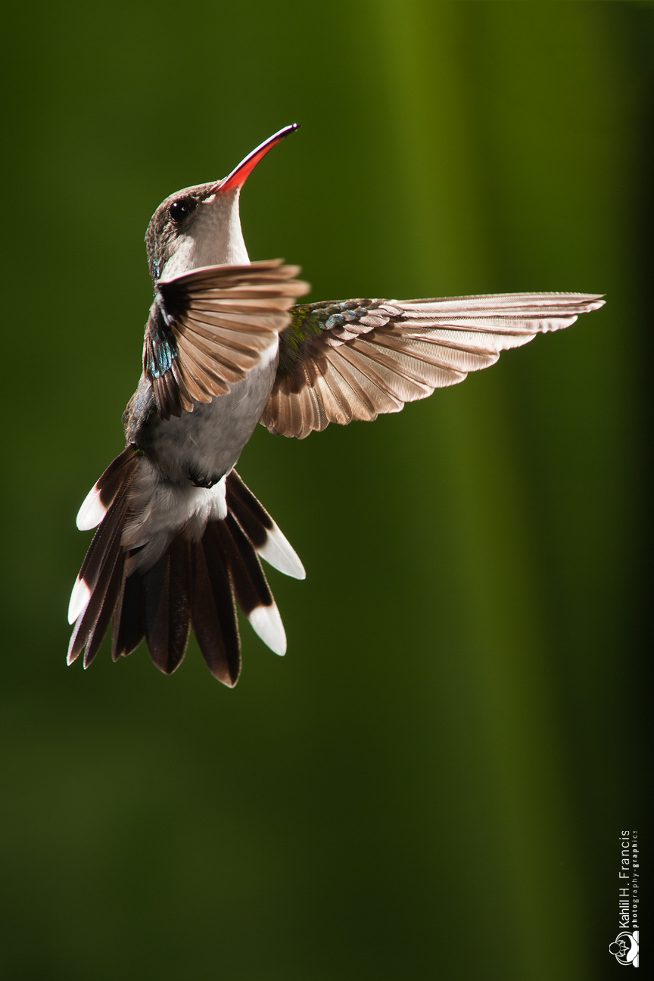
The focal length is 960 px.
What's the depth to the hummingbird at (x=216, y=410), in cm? 15.3 centimetres
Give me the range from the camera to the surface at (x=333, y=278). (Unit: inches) 8.4 inches
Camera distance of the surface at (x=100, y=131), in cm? 19.6 centimetres
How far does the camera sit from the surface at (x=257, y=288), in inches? 4.4 inches
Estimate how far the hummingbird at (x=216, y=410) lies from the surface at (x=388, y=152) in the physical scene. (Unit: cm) 9.4 centimetres
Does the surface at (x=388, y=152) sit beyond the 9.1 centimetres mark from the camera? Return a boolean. True
